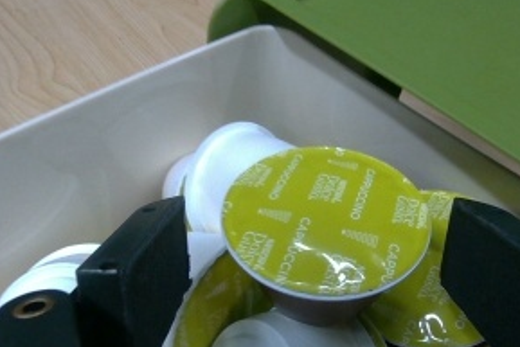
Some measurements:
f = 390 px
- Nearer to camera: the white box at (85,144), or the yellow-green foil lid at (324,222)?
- the yellow-green foil lid
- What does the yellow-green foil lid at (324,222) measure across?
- 4.7 cm
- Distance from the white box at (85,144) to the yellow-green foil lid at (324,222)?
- 8.8 cm
